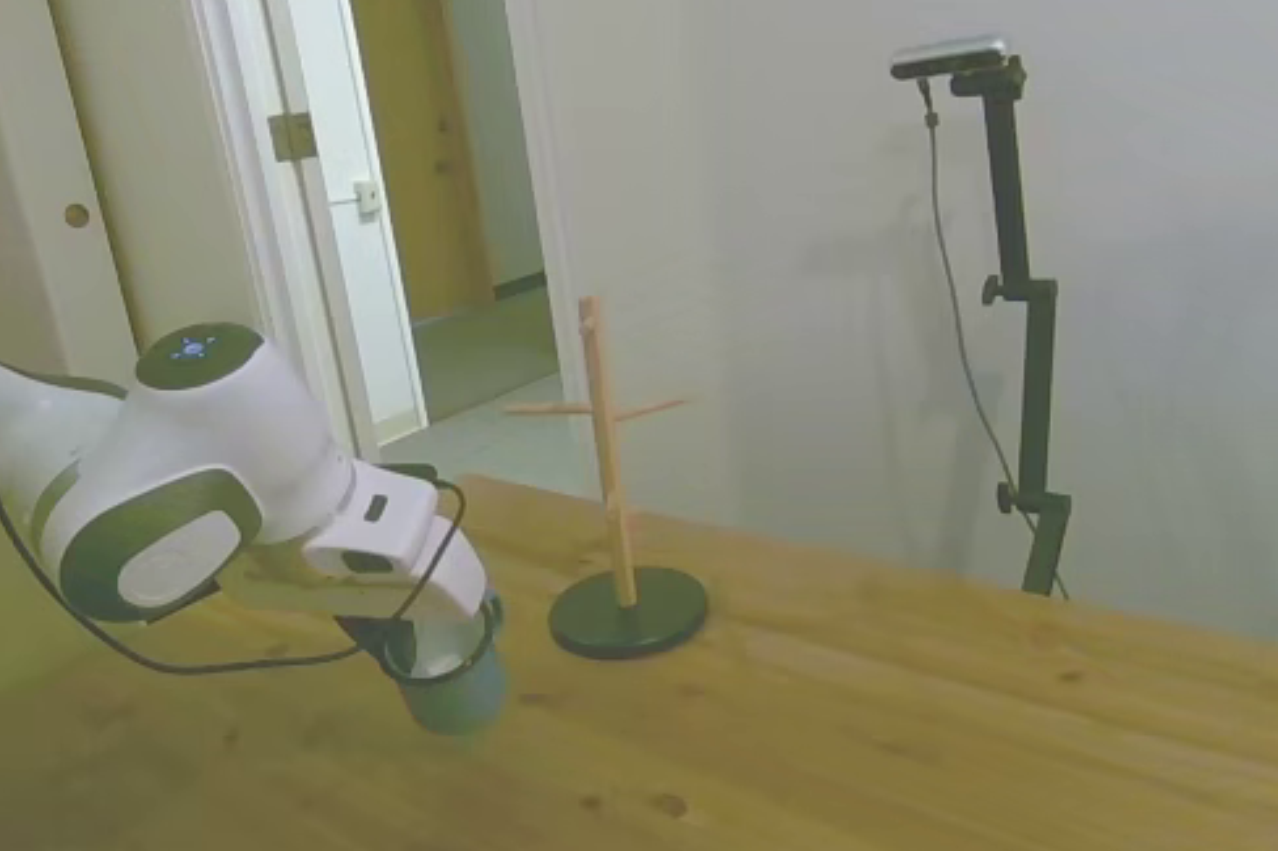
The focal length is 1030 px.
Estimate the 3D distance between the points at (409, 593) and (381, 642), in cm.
10.1
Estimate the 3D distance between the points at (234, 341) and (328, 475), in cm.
10.8
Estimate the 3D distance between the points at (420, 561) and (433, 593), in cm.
3.3
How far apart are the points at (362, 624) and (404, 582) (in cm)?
9.0
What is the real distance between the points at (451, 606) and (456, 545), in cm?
4.1
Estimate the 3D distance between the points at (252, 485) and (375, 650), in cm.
24.1
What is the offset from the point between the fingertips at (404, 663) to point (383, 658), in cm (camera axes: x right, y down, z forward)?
-1.1, -1.1, -2.4
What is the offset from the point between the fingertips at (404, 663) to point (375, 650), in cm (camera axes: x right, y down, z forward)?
-1.6, -1.9, -3.1
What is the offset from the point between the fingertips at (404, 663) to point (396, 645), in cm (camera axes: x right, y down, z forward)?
0.3, -2.7, -4.3
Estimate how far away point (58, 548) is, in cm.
56.4
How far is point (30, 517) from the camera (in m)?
0.594
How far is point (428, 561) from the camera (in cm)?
68.3
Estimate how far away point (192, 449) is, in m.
0.581
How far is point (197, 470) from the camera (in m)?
0.585
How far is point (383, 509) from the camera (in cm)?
67.9
